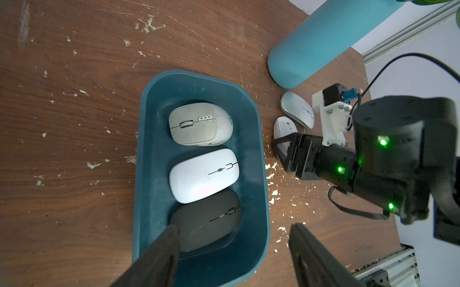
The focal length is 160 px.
Suppose a radar at the camera lens pinged once. Would the echo off the silver mouse located at (297, 109) arrive before the echo off the white mouse located at (204, 175)?
Answer:
No
With columns numbered from the right edge, is the column shift that would bring the storage box located at (143, 174) to the centre positive or negative?
Answer:
Negative
With only the camera's flash as light, would the beige mouse located at (199, 124) receive less flash light than the silver mouse located at (297, 109)?
Answer:
No
An arm moving in from the image's left side grabs the first object it reaches horizontally. Which is it, the silver mouse located at (297, 109) or the black mouse located at (206, 221)?
Answer:
The black mouse
To make space for a caption beside the white mouse located at (204, 175), away from the silver mouse located at (297, 109), should the image be padded on the left or right edge?
Answer:
Left
